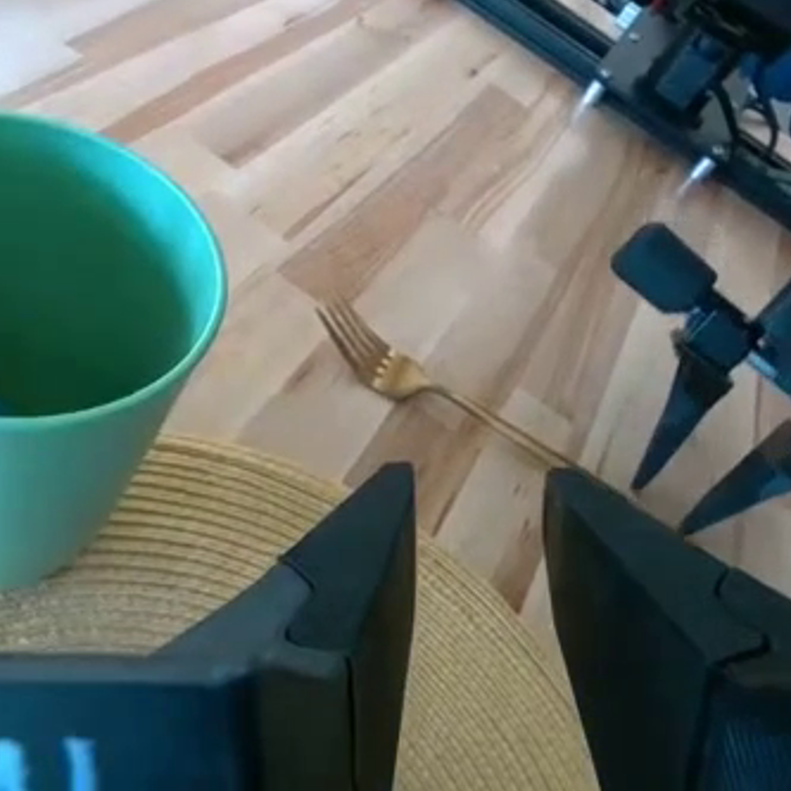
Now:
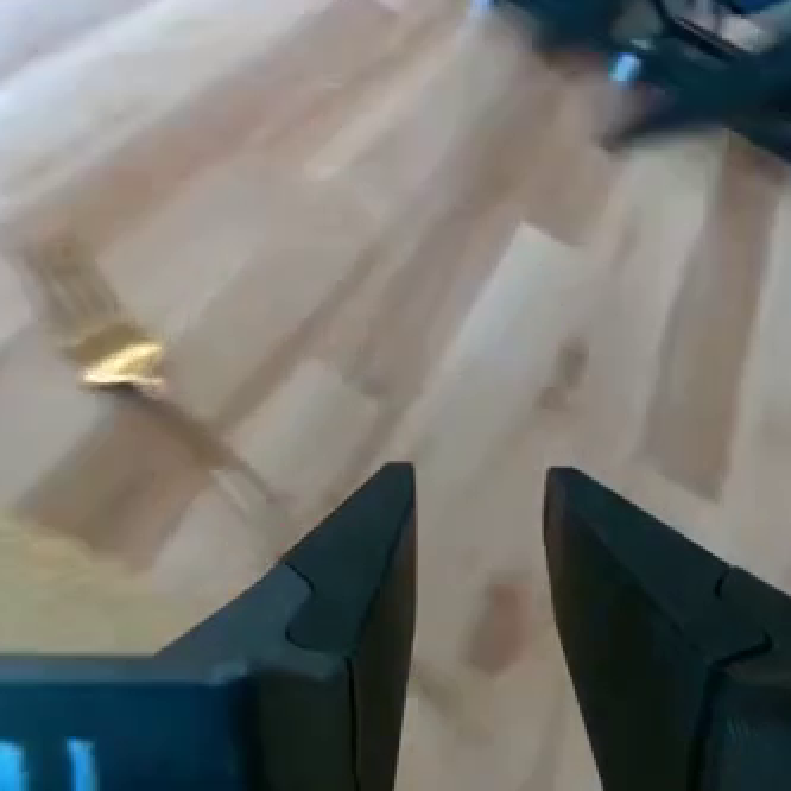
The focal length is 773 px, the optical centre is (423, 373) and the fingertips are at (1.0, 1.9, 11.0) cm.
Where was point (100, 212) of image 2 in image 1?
[354, 260]
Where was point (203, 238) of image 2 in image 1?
[427, 286]
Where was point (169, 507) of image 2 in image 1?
[452, 481]
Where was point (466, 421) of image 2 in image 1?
[629, 443]
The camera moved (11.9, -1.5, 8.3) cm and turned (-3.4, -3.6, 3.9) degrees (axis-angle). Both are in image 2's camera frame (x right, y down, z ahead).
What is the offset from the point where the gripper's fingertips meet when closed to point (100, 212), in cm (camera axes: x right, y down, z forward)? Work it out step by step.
Match in image 1: (354, 260)
Lens distortion: small
With the camera's turn undone = (354, 260) rotated by (3.4, 3.6, -3.9) degrees = (393, 217)
Parallax in x = 393 − 100 = 293 px
Pixels from centre = 393 − 423 = -30 px
Depth = (focal length × move right − pixels from centre × move ahead) / parallax = (773 × 11.9 − (-30) × 8.3) / 293 = (9198.7 − (-249)) / 293 = 9447.7 / 293 = 32.2 cm
Right of the camera = (x − centre x) × depth / focal length = (100 − 423) × 32.2 / 773 = -13.5 cm
Down from the camera = (y − centre y) × depth / focal length = (212 − 373) × 32.2 / 773 = -6.7 cm
Offset = (right, down, depth) − fingertips = (-13.5, -6.7, 32.2) − (1.0, 1.9, 11.0) = (-14.5, -8.6, 21.2) cm
Between the fingers? no
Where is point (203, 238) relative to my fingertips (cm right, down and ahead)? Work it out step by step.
Match in image 1: (427, 286)
Lens distortion: small
With the camera's turn undone = (427, 286) rotated by (3.4, 3.6, -3.9) degrees = (468, 237)
Parallax in x = 468 − 203 = 265 px
Pixels from centre = 468 − 423 = 45 px
Depth = (focal length × move right − pixels from centre × move ahead) / parallax = (773 × 11.9 − 45 × 8.3) / 265 = (9198.7 − 373.5) / 265 = 8825.2 / 265 = 33.3 cm
Right of the camera = (x − centre x) × depth / focal length = (203 − 423) × 33.3 / 773 = -9.5 cm
Down from the camera = (y − centre y) × depth / focal length = (238 − 373) × 33.3 / 773 = -5.8 cm
Offset = (right, down, depth) − fingertips = (-9.5, -5.8, 33.3) − (1.0, 1.9, 11.0) = (-10.5, -7.7, 22.3) cm
Between the fingers? no
